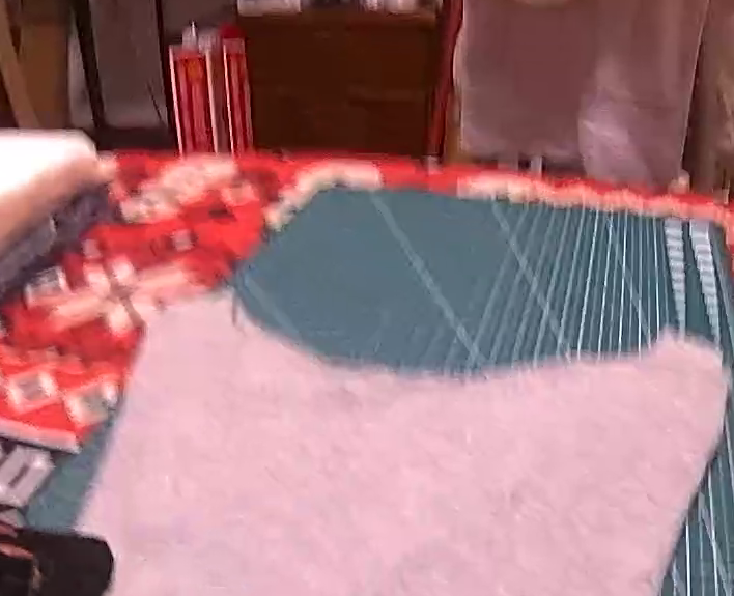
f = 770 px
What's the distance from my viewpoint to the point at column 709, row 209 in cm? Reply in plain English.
I'd say 52.9 cm.
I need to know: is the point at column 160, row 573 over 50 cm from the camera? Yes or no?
No
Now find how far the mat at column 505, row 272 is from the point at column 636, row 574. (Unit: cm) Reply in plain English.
approx 24.5 cm
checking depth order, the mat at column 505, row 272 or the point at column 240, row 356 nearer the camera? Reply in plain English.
The point at column 240, row 356, I think.
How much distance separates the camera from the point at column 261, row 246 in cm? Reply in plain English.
It's about 49.6 cm away.
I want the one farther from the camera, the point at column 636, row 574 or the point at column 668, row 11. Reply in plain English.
the point at column 668, row 11
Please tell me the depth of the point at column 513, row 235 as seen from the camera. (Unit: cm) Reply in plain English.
Close to 49.0 cm.
